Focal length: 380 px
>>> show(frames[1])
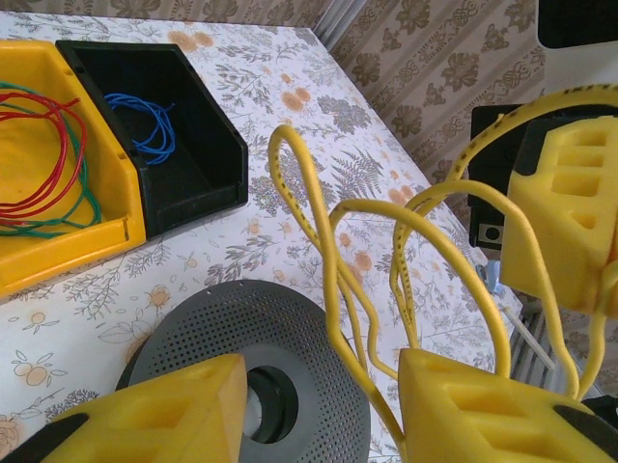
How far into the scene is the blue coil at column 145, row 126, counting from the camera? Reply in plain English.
I'd say 0.413m.

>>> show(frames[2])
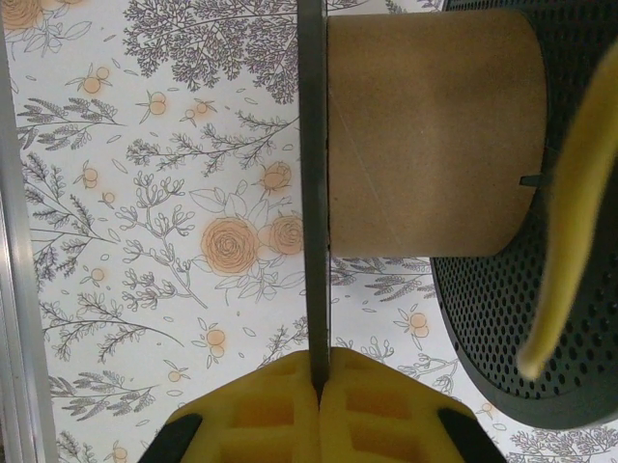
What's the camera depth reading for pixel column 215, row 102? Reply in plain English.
0.249m.

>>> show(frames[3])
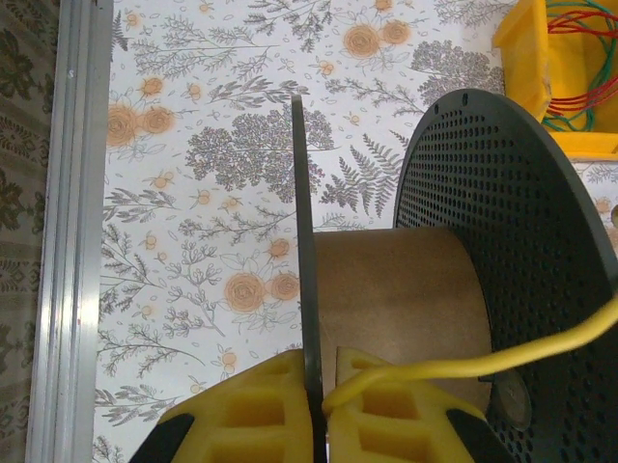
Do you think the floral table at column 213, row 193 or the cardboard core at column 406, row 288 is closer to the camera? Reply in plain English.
I'd say the cardboard core.

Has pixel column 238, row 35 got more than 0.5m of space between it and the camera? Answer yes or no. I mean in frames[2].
No

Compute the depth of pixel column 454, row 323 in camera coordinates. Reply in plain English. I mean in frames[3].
About 0.123m from the camera.

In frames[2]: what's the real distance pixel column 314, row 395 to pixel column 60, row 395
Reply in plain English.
Somewhere around 0.289m.

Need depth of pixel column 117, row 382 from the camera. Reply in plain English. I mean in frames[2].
Roughly 0.269m.

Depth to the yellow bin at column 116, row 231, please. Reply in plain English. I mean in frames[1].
Estimated at 0.307m.

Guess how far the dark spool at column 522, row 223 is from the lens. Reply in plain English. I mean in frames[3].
0.102m or so.

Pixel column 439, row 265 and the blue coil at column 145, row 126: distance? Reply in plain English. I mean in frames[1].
Roughly 0.480m.

